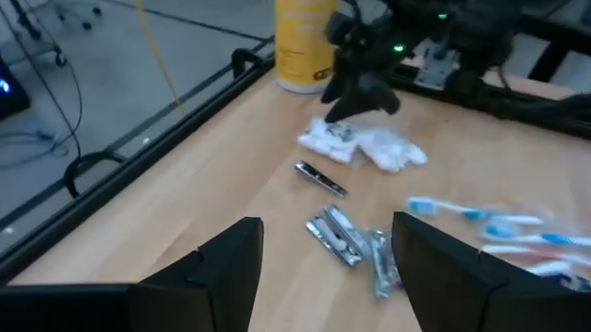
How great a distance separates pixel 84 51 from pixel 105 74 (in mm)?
513

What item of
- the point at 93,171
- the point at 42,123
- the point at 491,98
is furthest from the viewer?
the point at 42,123

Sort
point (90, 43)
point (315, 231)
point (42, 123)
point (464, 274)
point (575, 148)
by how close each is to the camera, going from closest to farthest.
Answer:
point (464, 274) → point (315, 231) → point (575, 148) → point (42, 123) → point (90, 43)

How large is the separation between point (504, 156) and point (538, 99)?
0.17 metres

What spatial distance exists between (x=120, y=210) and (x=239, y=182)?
0.488 ft

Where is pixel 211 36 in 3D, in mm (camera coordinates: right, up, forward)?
(-775, 1190, 2808)

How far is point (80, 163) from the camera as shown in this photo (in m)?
1.29

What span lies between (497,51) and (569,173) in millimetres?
213

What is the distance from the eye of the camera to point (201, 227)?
0.36m

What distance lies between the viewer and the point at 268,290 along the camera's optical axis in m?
0.31

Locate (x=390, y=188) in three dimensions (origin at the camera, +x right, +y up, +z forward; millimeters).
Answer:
(127, -30, 409)

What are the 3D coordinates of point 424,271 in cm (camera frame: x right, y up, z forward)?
(3.5, -2.9, 8.2)

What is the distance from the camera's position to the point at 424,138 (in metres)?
0.48

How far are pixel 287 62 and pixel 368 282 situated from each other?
0.39 metres

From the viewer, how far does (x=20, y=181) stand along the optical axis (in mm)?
1551

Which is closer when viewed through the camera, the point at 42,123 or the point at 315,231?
the point at 315,231

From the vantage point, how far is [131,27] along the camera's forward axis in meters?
2.94

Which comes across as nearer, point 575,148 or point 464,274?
point 464,274

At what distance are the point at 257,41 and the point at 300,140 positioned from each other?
255.9cm

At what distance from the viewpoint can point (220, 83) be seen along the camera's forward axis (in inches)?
87.76

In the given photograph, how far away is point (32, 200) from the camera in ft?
4.79

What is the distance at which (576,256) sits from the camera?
1.113 feet

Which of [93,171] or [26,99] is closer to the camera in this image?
[93,171]
